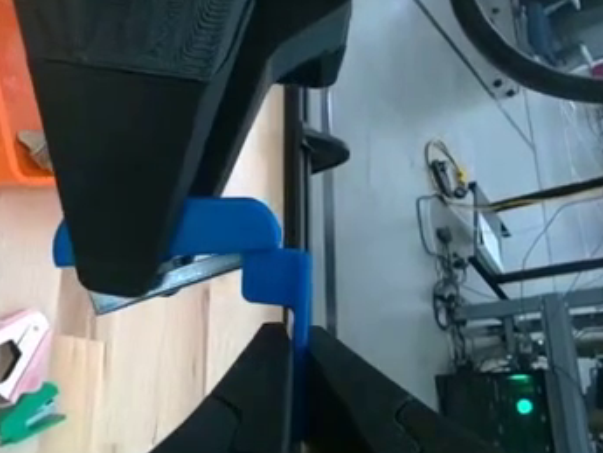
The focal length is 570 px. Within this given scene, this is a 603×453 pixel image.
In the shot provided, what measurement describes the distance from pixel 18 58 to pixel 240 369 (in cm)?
33.9

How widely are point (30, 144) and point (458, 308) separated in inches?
119.29

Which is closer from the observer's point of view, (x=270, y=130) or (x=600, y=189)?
(x=270, y=130)

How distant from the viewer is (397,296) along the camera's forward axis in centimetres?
270.8

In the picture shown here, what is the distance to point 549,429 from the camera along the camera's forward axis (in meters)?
2.601

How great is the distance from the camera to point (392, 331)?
2578 mm

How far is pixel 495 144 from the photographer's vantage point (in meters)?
4.614

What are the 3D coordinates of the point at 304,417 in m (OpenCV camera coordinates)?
(0.000, 0.030, 0.089)

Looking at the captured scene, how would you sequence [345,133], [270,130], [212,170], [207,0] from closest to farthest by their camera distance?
1. [207,0]
2. [212,170]
3. [270,130]
4. [345,133]

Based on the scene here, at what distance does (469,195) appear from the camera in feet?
11.853

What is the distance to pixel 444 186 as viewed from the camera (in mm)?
3469

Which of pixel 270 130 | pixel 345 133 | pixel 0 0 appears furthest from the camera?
pixel 345 133

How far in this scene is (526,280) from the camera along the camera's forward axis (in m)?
3.493

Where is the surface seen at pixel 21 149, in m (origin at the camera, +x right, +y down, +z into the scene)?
(-0.171, -0.047, 0.331)

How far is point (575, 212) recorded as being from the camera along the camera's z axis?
13.431 feet

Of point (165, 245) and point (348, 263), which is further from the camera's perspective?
point (348, 263)

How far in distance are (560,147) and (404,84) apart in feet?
9.938

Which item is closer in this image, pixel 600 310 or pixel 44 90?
pixel 44 90

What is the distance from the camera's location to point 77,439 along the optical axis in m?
0.321

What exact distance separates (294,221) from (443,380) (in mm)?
2539

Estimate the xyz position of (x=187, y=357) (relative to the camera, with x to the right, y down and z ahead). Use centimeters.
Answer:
(-8.4, 9.7, 40.9)

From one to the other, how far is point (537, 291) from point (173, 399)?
3425 millimetres

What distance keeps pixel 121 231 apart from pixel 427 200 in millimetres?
3242
